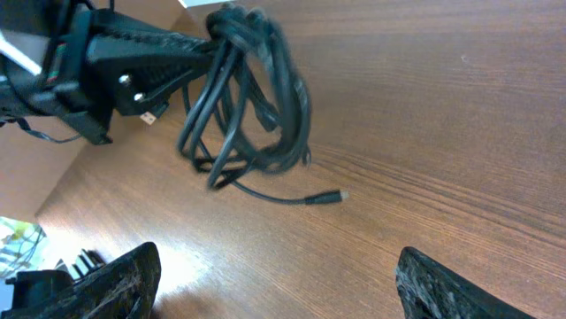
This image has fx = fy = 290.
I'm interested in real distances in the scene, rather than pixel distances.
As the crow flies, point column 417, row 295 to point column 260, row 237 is 0.357m.
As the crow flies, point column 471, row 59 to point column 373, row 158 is 0.195m.
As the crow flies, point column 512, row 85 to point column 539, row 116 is 0.053m.
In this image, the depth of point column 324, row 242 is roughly 0.376m.
